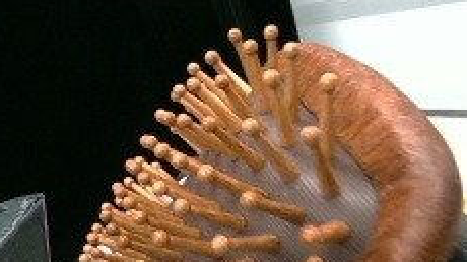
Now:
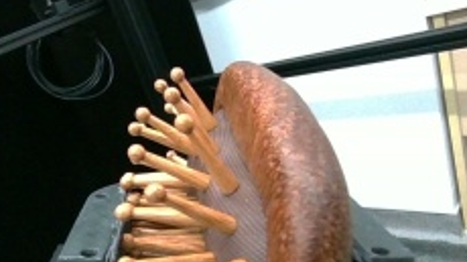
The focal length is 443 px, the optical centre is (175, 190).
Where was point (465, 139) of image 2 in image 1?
out of view
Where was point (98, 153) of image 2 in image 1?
[154, 45]
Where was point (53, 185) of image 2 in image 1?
[111, 76]
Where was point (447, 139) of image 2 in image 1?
out of view
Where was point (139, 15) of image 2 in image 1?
out of view
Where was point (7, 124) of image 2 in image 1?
[66, 10]
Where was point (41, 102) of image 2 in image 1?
out of view
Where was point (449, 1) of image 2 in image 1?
out of view
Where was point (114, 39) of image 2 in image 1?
out of view
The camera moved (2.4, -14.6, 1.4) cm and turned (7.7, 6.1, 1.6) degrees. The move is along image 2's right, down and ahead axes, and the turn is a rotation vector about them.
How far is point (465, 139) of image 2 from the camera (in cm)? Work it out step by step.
Same point in image 1: out of view, so can't triangulate
Depth ≈ 125.4 cm
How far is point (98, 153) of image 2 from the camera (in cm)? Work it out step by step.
Same point in image 1: (154, 45)
Lens distortion: small
With the camera's turn undone = (154, 45) rotated by (-7.7, -6.1, -1.6) degrees = (105, 109)
Shift in y = 109 - 153 = -44 px
Pixels from centre = 109 - 190 = -81 px
Depth = (focal length × move down - pixels from centre × move ahead) / shift = (443 × (-14.6) - (-81) × 1.4) / (-44) = (-6467.8 - (-113.4)) / (-44) = -6354.4 / (-44) = 144.4 cm
